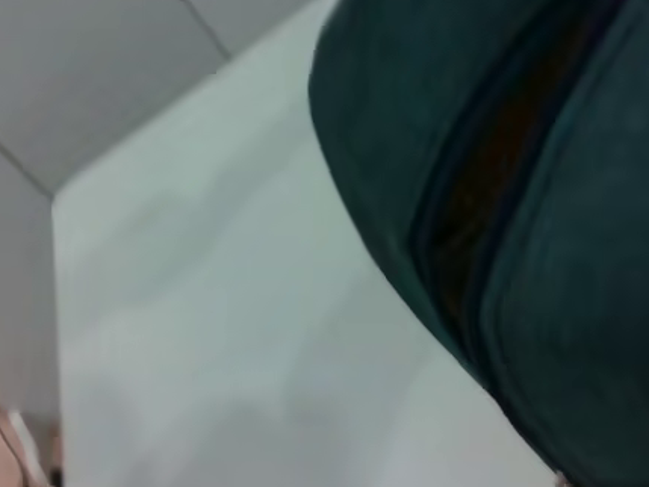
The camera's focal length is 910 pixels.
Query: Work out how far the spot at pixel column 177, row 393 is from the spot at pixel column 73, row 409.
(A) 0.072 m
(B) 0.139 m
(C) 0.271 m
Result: (A)
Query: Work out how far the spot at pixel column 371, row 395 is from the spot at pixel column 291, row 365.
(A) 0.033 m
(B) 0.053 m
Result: (B)
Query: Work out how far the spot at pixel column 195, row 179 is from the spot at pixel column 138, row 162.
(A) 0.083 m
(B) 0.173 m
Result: (A)
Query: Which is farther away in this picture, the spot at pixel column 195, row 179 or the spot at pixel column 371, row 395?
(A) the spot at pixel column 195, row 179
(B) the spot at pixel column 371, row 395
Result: (A)
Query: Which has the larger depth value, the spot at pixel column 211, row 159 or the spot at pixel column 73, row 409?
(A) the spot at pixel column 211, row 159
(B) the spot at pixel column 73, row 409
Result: (A)
